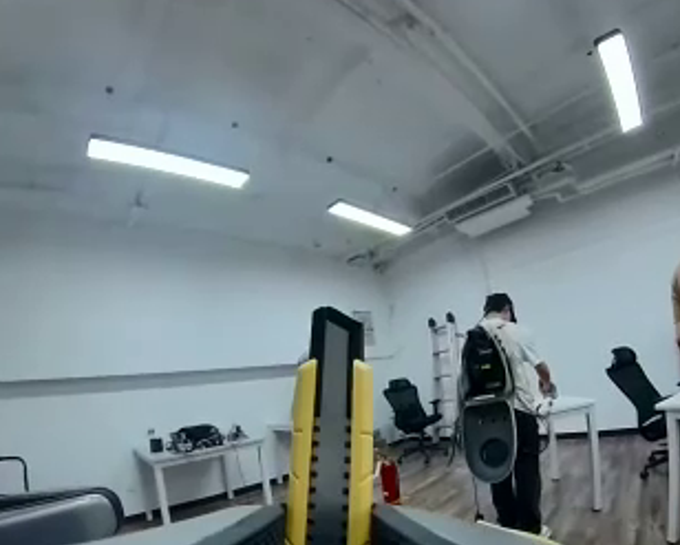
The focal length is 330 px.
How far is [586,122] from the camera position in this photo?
296.8 centimetres

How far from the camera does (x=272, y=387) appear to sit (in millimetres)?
3479

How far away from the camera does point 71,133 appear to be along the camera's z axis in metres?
2.116

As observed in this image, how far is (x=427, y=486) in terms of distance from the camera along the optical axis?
238.9 centimetres

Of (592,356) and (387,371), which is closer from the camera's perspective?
(592,356)

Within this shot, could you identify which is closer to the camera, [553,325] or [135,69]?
[135,69]

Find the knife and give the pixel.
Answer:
(334, 519)

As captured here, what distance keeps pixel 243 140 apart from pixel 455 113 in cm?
177.8

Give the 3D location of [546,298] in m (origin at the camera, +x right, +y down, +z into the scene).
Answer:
(2.276, 0.216, 3.353)

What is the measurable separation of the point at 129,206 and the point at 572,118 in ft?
14.368

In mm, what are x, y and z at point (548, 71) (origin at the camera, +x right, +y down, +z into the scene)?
(1742, -1786, 2480)

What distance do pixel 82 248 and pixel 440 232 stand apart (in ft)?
13.583

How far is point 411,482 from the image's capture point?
2582 millimetres

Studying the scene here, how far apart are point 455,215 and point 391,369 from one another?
236.3 cm

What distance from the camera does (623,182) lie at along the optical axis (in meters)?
2.850

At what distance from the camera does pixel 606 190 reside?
117.46 inches

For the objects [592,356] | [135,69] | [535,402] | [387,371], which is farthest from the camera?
[387,371]

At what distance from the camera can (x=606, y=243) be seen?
294.9 centimetres
